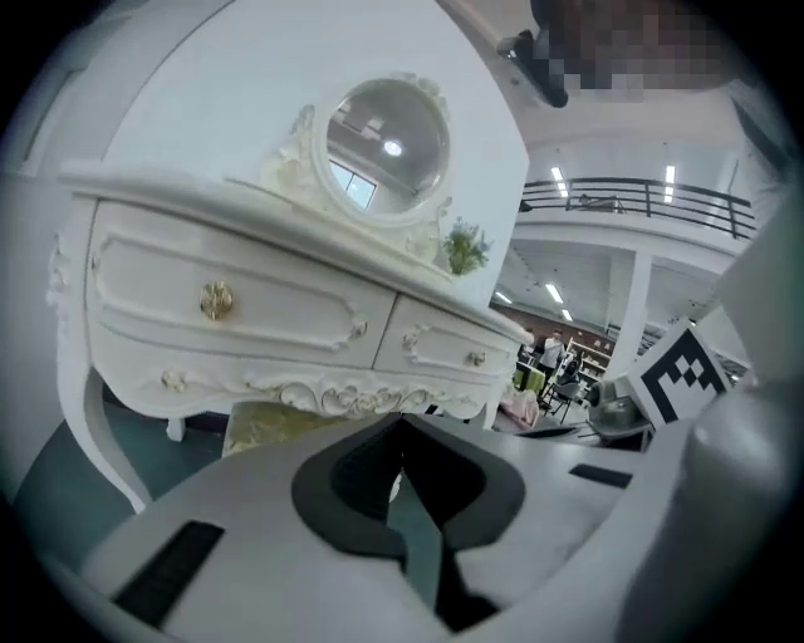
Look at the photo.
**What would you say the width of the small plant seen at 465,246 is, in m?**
0.159 m

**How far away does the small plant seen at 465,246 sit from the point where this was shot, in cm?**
66.6 cm

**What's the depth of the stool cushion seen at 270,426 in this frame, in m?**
0.298 m

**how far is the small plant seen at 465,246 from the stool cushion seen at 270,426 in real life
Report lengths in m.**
0.786 m

